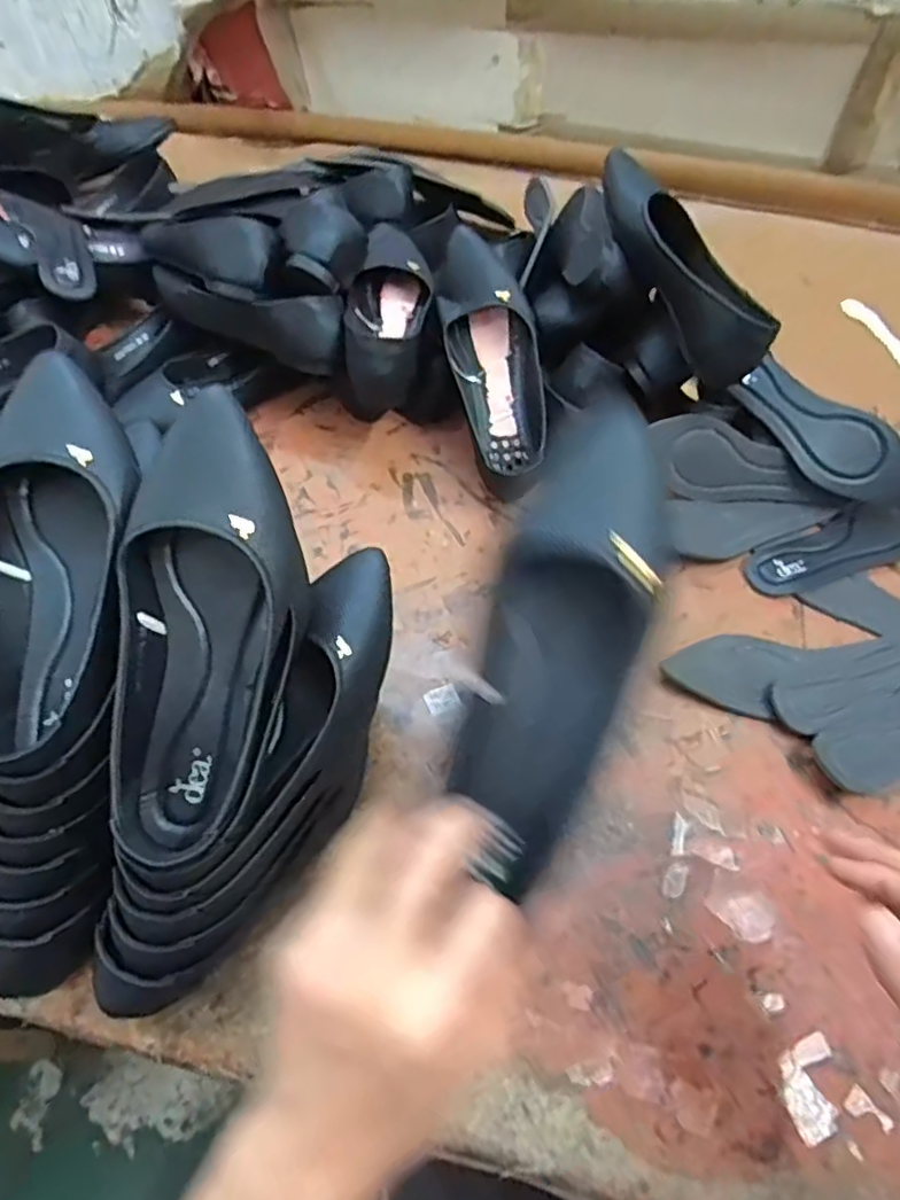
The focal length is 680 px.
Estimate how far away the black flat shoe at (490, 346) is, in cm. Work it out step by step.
Opposite edges: (461, 223), (516, 498)
Real size parallel to the image plane: about 27.6 cm
Size in the image = sqrt((516 - 461)^2 + (498 - 223)^2) = 280 px
Distance from the camera = focal length * real size / size in the image = 680 * 27.6 / 280 = 67.0 cm
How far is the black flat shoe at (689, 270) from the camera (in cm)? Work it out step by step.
Opposite edges: (603, 170), (761, 362)
Real size parallel to the image plane: about 23.1 cm
Size in the image = sqrt((761 - 603)^2 + (362 - 170)^2) = 249 px
Distance from the camera = focal length * real size / size in the image = 680 * 23.1 / 249 = 63.1 cm
